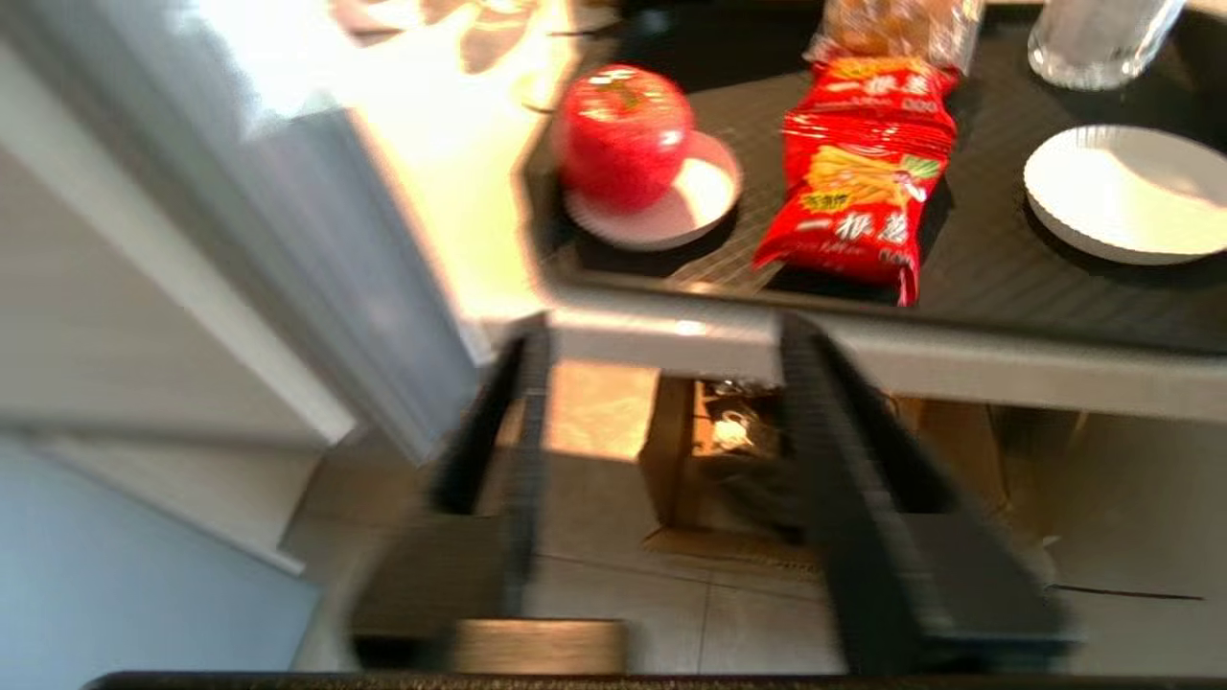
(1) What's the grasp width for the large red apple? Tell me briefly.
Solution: Approximately 7.7 centimeters.
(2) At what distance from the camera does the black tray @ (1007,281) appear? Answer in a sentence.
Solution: The camera is 33.1 centimeters from the black tray @ (1007,281).
